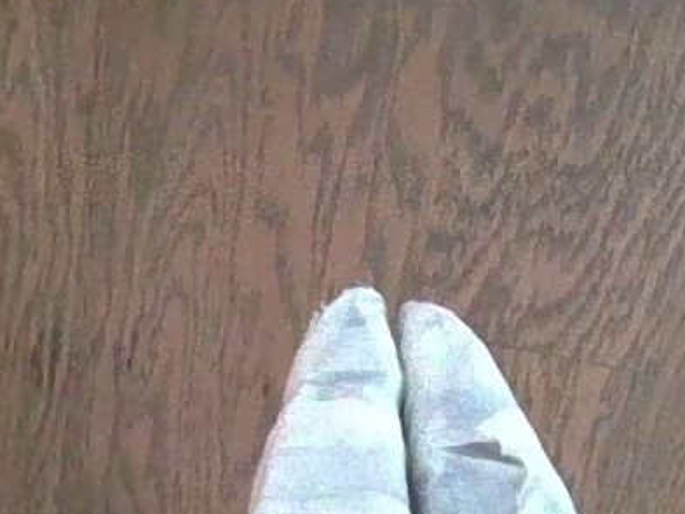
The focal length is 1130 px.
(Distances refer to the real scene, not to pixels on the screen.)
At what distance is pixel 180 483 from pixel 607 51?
29.4 centimetres

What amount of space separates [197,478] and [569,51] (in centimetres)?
27.4

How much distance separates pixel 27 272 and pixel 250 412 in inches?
5.02

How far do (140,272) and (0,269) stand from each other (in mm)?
68

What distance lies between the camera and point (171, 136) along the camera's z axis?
55.0 centimetres

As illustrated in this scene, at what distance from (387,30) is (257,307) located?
14.7 centimetres

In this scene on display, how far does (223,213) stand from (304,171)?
0.143 ft

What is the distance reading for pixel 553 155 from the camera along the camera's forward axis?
0.560 m

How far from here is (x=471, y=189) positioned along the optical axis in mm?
556

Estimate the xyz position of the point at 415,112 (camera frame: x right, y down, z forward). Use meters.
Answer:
(0.034, -0.068, 0.557)

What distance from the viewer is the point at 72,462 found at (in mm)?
535

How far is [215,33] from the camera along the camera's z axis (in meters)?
0.555

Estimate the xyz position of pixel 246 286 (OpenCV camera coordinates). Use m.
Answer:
(-0.047, 0.015, 0.547)

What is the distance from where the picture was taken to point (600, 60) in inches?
22.21

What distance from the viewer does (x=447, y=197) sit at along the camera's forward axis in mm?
555

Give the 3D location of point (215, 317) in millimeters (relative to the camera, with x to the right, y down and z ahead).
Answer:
(-62, 30, 545)

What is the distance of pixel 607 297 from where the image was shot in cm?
55.7

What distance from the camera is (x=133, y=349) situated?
1.775ft
